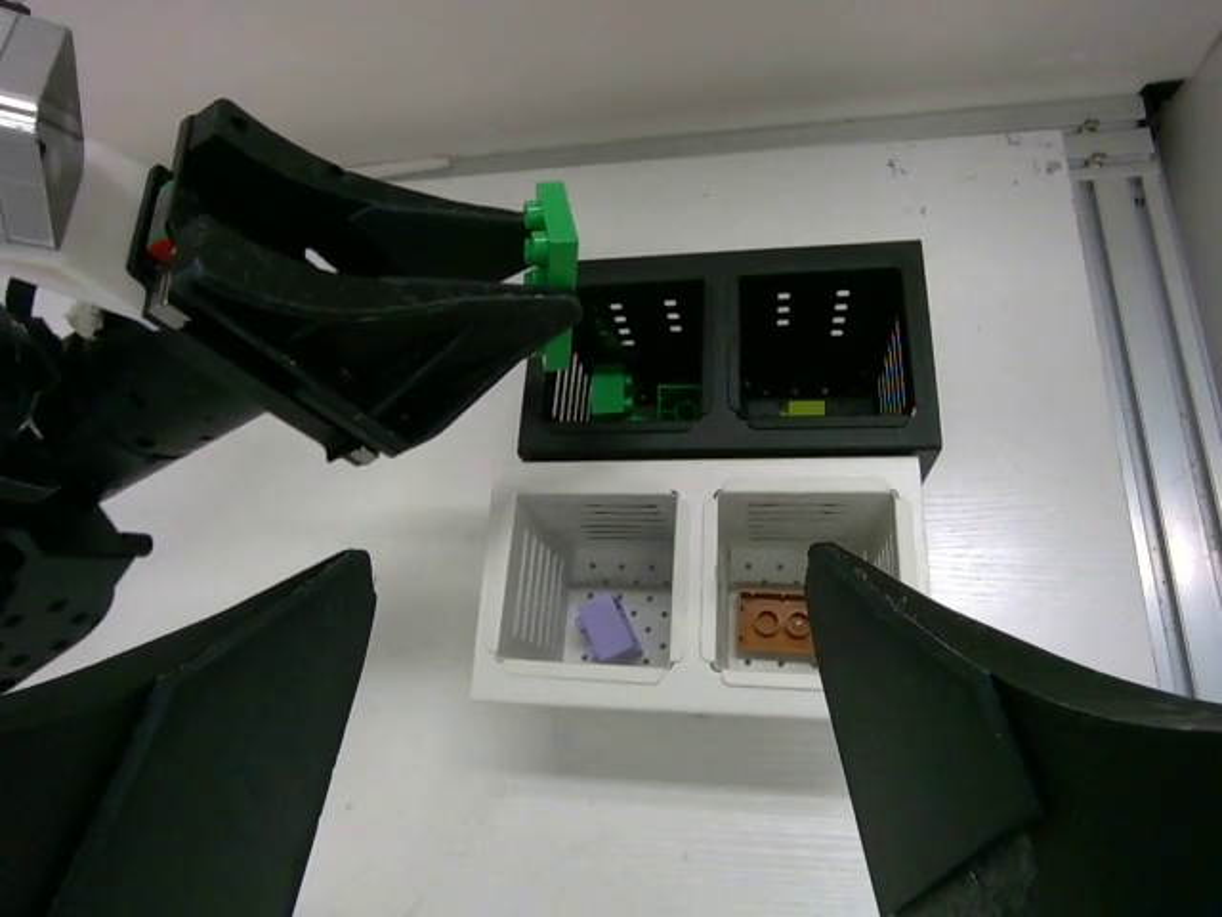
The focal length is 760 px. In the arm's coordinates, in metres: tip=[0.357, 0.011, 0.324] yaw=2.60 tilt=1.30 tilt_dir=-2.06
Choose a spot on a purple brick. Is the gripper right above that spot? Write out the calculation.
Purple brick: at (604, 625)
Spot straight below the gripper: (685, 684)
Error right in the picture ~ -0.048 m
Error up in the picture ~ 0.041 m
Picture right, in the arm's axes = (cos(yaw), sin(yaw)) = (cos(2.60), sin(2.60)) = (-0.857, 0.516)
Picture up, in the arm's axes = (-sin(yaw), cos(yaw)) = (-0.516, -0.857)
Move = error right * picture right + error up * picture up = -0.048 * (-0.857, 0.516) + 0.041 * (-0.516, -0.857) = (0.020, -0.060) m
Target = tip + move = (0.357, 0.011) + (0.020, -0.060) = (0.377, -0.049) m
Length of the move = sqrt(0.020**2 + (-0.060)**2) = 0.063 m
Lined up (within 0.02 m)? 0.063 >= 0.02, so no
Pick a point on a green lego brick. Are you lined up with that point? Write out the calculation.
Green lego brick: at (608, 381)
Spot straight below the gripper: (685, 684)
Error right in the picture ~ -0.043 m
Error up in the picture ~ 0.182 m
Picture right, in the arm's axes = (cos(yaw), sin(yaw)) = (cos(2.60), sin(2.60)) = (-0.857, 0.516)
Picture up, in the arm's axes = (-sin(yaw), cos(yaw)) = (-0.516, -0.857)
Move = error right * picture right + error up * picture up = -0.043 * (-0.857, 0.516) + 0.182 * (-0.516, -0.857) = (-0.057, -0.178) m
Target = tip + move = (0.357, 0.011) + (-0.057, -0.178) = (0.300, -0.167) m
Length of the move = sqrt((-0.057)**2 + (-0.178)**2) = 0.187 m
Lined up (within 0.02 m)? 0.187 >= 0.02, so no
